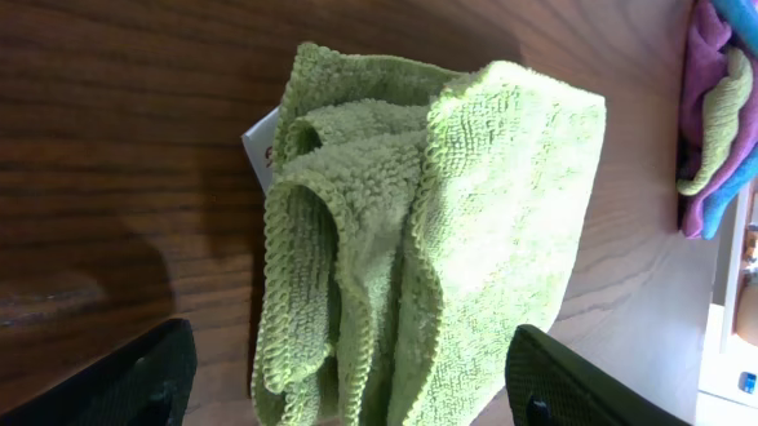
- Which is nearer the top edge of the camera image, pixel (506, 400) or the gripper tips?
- the gripper tips
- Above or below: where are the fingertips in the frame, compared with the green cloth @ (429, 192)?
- below
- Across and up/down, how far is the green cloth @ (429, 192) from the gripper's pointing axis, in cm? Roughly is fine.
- 2 centimeters to the right; 3 centimeters up
